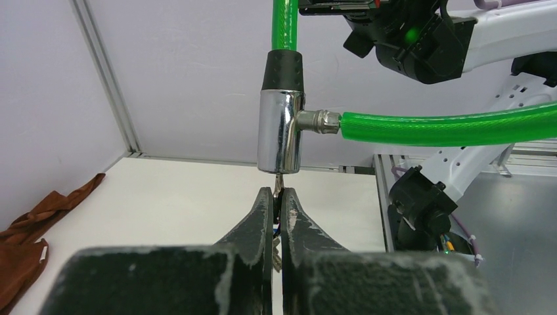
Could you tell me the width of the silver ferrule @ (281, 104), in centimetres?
about 2 centimetres
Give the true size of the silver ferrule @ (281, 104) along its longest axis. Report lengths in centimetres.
about 4 centimetres
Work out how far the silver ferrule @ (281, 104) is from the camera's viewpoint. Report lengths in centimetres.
about 13 centimetres
